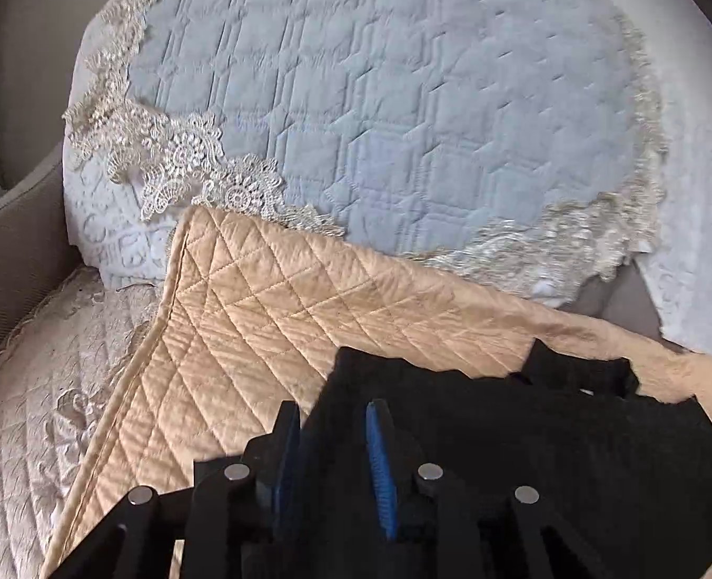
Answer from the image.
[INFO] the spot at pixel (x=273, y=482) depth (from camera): 7.0 cm
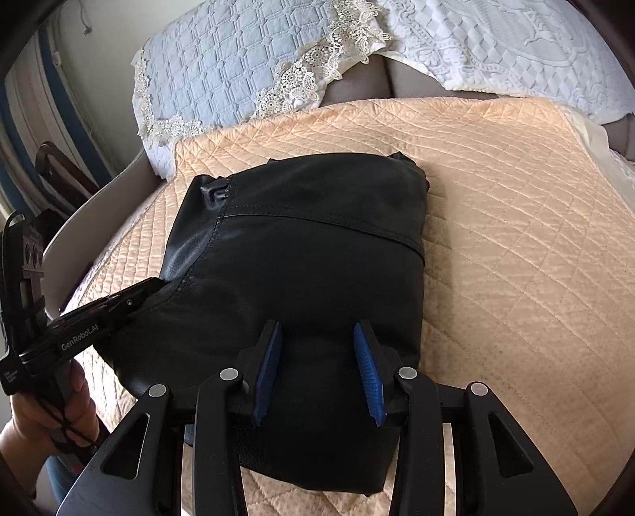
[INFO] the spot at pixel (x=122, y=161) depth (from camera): 103.6 cm
